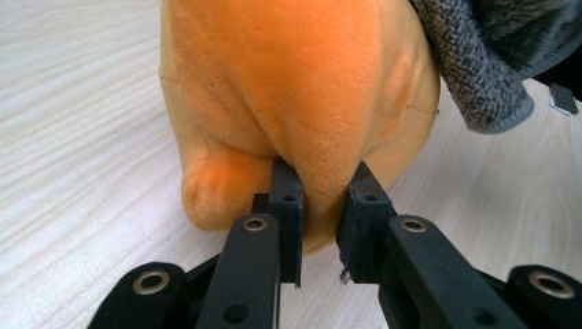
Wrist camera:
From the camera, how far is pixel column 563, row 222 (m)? Approx. 0.20 m
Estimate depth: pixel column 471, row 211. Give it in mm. Approx. 189 mm
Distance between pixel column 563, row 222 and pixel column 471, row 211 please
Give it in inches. Approx. 3 in
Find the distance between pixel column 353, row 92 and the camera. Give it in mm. Approx. 80 mm
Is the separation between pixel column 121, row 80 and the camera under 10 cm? No
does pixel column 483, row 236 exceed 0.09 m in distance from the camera Yes
